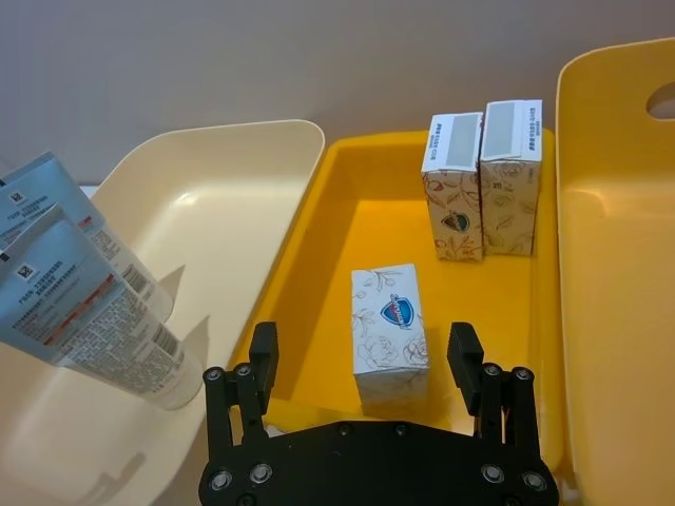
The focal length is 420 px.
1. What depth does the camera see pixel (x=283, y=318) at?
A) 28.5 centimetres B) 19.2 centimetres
A)
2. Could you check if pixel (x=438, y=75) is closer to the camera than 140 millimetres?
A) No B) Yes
A)
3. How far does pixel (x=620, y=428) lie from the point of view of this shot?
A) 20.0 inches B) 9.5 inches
B)
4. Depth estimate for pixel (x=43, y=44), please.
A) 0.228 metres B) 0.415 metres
B)
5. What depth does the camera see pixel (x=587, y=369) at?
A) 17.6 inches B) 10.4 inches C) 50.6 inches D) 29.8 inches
B)
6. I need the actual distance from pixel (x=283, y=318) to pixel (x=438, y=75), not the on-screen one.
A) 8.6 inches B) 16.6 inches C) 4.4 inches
A)
